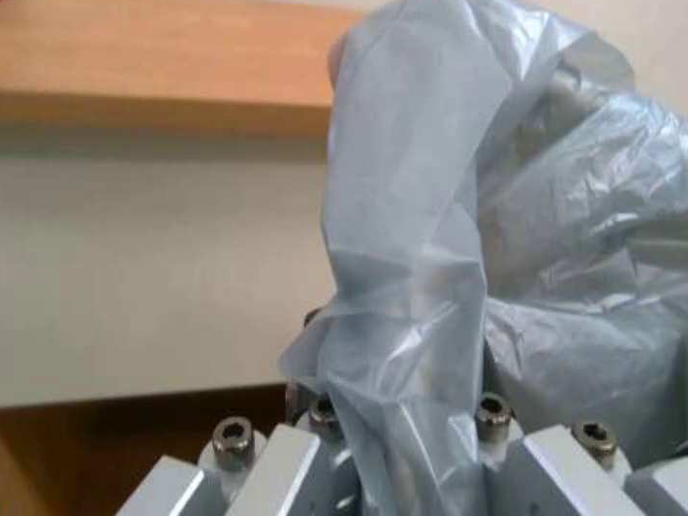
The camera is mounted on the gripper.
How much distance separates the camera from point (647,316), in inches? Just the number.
5.7

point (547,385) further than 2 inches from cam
Yes.

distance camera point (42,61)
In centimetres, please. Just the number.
27.4

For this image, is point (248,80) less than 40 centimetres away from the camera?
Yes.

